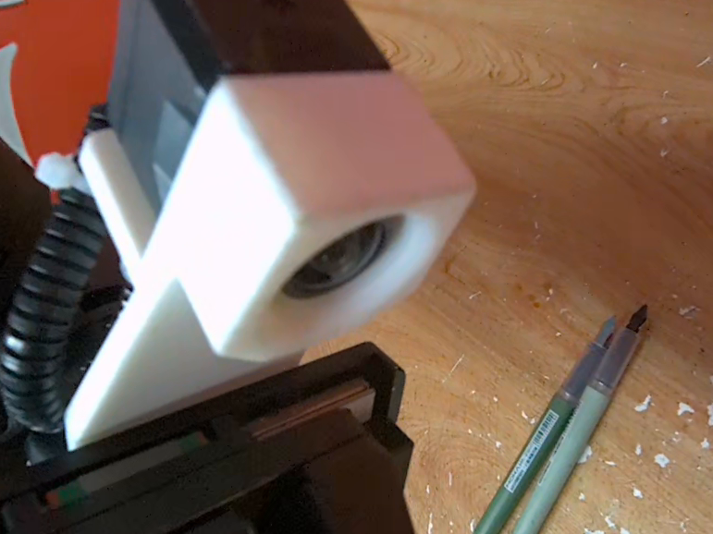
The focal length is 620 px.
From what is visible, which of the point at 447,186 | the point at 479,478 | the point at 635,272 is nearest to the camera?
the point at 447,186

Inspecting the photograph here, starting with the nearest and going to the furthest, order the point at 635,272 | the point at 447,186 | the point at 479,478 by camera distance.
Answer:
the point at 447,186 < the point at 635,272 < the point at 479,478

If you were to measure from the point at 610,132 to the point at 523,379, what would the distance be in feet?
0.448

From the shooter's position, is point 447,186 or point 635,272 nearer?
point 447,186

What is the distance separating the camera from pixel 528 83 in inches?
16.04

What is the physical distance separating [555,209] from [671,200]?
6.6 cm

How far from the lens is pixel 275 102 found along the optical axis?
0.081 meters

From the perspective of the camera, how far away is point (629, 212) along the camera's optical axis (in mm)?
318

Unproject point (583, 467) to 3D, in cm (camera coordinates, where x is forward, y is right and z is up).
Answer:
(28.6, 10.8, -8.9)

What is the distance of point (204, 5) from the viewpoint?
0.288 feet

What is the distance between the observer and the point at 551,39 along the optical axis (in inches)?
15.97

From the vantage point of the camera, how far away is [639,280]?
11.81 inches

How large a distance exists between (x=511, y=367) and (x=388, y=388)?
8.12 inches

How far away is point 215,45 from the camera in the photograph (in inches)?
3.27

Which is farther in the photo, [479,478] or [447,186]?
[479,478]

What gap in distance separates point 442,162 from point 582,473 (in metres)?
0.244

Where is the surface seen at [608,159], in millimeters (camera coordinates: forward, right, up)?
(339, 138, 54)

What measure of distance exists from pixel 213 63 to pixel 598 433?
0.865 feet

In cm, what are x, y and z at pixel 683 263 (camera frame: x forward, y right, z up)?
(28.6, 15.4, 0.1)

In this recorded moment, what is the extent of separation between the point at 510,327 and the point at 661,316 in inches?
3.34

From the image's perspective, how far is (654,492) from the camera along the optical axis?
0.259 meters

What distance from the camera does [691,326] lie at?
273mm
